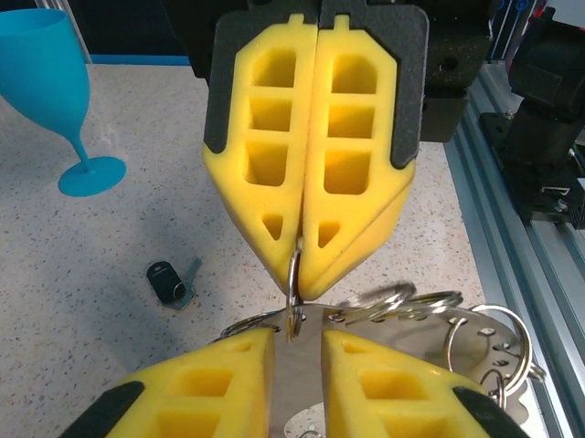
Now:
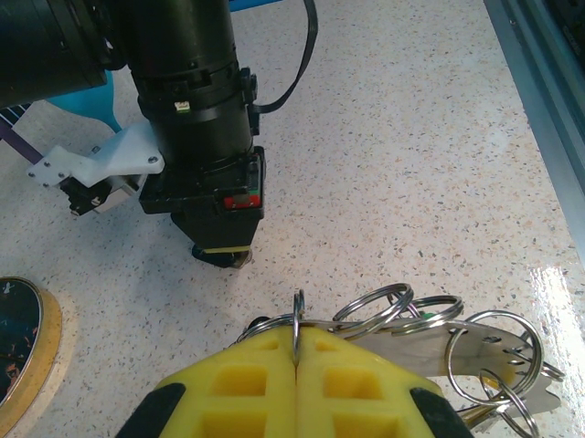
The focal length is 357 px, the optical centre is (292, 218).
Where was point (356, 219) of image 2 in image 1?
hidden
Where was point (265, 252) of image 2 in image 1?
[213, 297]
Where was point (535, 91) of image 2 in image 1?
[468, 192]
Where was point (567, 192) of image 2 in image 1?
[488, 281]
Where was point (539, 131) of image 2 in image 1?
[470, 226]
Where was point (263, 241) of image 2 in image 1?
[213, 286]
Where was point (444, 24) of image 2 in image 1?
hidden
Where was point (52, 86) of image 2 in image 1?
moved
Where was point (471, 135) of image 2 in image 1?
[415, 219]
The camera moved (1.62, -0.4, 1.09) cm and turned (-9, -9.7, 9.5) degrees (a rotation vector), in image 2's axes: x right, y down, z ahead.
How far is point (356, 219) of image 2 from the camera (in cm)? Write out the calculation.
Same point in image 1: hidden, so can't triangulate
Depth by eye ≈ 28.8 cm
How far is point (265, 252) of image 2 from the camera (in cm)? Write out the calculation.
Same point in image 1: (213, 297)
Lens distortion: small
Corrected for the turn = (213, 297) rotated by (9, 9.7, -9.5) degrees = (285, 245)
Parallax in x = 285 - 265 = 20 px
Pixels from centre = 285 - 292 = -7 px
Depth = (focal length * move right - pixels from centre * move ahead) / parallax = (357 * 1.62 - (-7) * 1.09) / 20 = (578.34 - (-7.63)) / 20 = 585.97 / 20 = 29.3 cm
